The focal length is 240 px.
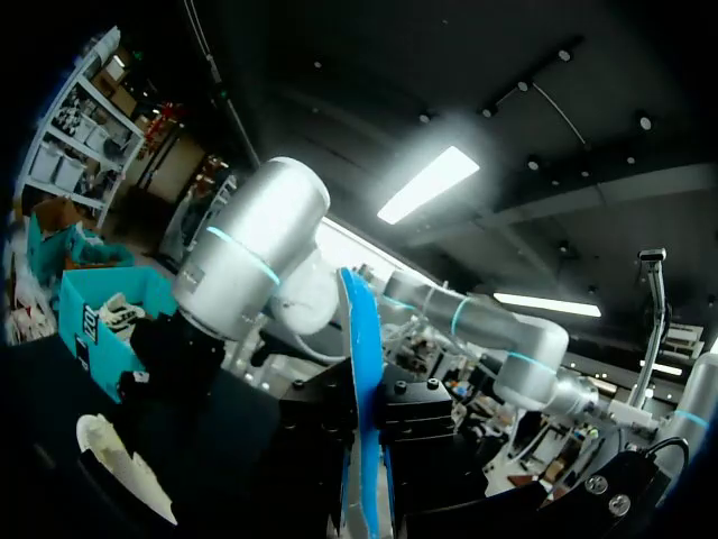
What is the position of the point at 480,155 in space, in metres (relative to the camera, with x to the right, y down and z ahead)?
(1.150, -1.197, 1.950)

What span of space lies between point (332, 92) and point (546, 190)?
2.517m

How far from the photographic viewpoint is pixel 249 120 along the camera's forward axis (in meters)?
2.874

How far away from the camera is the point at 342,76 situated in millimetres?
1856

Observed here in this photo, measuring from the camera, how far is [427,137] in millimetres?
2139

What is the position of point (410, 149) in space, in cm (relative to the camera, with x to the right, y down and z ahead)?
(51.7, -145.8, 245.1)

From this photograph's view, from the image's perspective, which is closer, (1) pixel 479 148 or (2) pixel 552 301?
(1) pixel 479 148

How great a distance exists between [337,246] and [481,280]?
2913mm

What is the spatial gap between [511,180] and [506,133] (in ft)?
1.877

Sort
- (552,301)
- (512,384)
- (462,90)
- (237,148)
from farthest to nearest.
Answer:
(237,148)
(552,301)
(462,90)
(512,384)

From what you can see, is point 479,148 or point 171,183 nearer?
point 479,148

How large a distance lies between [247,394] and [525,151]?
8.252ft

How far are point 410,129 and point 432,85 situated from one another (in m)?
0.656

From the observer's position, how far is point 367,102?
2085 millimetres

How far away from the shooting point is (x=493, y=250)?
10.727ft

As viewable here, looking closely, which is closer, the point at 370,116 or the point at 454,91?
the point at 454,91

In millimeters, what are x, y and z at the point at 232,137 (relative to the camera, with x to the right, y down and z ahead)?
(-2250, -2340, 3060)

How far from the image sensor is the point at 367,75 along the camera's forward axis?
1.730 metres

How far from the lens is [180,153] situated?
212.3 centimetres

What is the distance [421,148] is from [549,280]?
109.96 inches

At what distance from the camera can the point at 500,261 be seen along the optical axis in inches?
132.22

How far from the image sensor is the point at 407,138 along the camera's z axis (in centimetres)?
230.1

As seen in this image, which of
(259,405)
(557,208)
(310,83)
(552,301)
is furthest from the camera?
(552,301)
